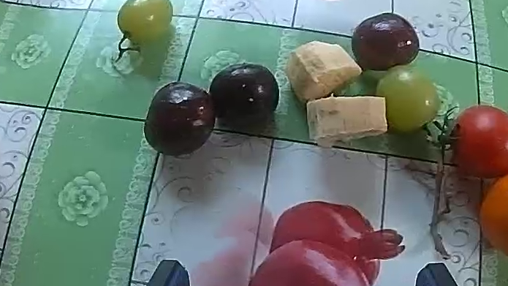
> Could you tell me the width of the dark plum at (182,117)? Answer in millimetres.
26 mm
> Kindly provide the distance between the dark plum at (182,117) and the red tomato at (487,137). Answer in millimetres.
122 mm
